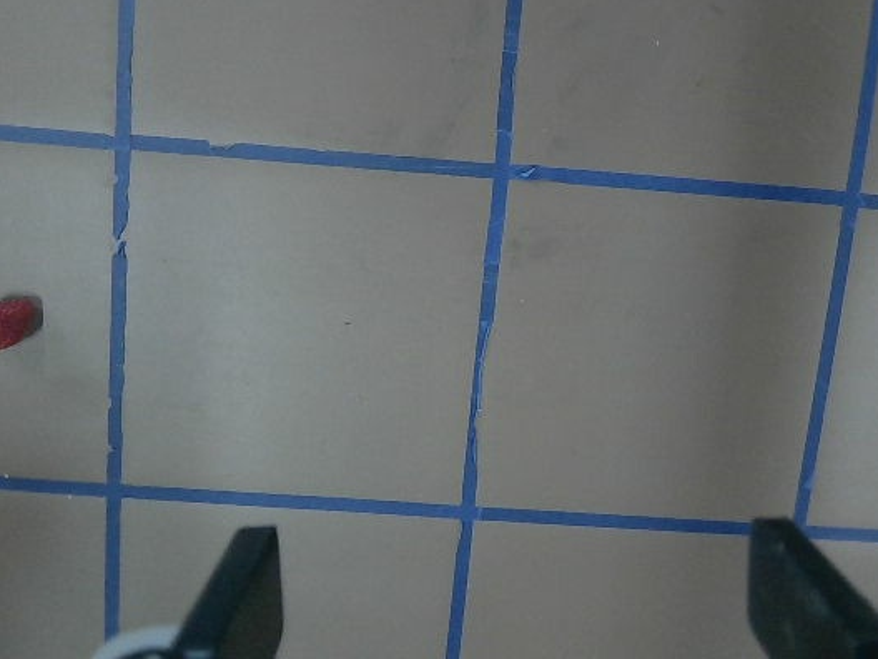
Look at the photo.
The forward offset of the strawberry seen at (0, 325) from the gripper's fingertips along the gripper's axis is 32 cm.
